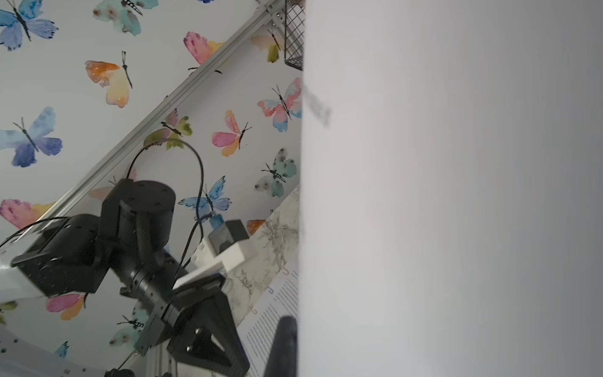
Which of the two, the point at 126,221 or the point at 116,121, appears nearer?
the point at 126,221

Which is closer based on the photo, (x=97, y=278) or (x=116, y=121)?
(x=97, y=278)

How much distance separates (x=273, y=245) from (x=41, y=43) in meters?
0.672

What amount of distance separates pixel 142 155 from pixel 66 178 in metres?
0.171

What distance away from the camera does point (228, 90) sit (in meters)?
0.755

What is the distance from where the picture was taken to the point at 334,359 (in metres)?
0.063

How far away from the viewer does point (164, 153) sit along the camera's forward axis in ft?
2.411

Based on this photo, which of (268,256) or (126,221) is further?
(268,256)

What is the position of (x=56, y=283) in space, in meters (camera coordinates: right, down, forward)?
(-0.259, 0.092, 0.295)

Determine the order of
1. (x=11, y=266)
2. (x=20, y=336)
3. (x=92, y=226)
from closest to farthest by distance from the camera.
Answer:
(x=11, y=266), (x=92, y=226), (x=20, y=336)

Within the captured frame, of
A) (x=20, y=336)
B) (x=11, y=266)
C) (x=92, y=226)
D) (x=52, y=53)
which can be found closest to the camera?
(x=11, y=266)

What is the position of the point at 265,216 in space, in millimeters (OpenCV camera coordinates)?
(-115, 77, 891)

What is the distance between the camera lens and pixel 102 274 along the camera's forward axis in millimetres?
323

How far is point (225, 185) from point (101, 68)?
40.5cm

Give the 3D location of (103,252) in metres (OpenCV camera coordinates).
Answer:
(-0.224, 0.066, 0.316)

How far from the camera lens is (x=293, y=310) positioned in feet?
1.791

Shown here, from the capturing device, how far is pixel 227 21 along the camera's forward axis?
0.707 metres

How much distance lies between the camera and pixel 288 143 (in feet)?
2.825

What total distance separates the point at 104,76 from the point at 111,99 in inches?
1.95

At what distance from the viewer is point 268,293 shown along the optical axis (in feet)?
2.012

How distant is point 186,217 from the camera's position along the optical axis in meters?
0.798

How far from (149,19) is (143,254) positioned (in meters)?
0.596

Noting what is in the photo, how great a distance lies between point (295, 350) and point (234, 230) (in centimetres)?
23.0
